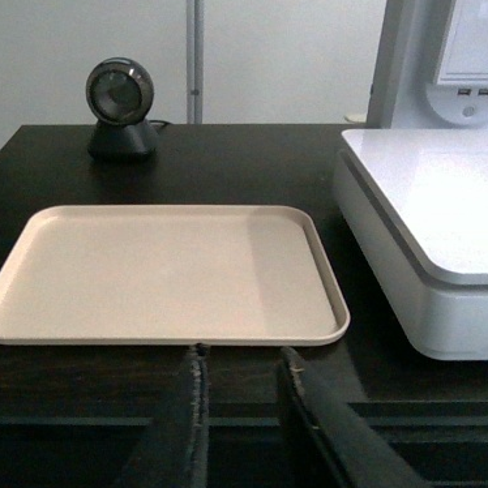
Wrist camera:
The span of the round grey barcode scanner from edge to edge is 8.0 cm.
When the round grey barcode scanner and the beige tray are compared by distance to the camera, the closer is the beige tray.
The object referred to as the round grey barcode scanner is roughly 13.6 cm long.
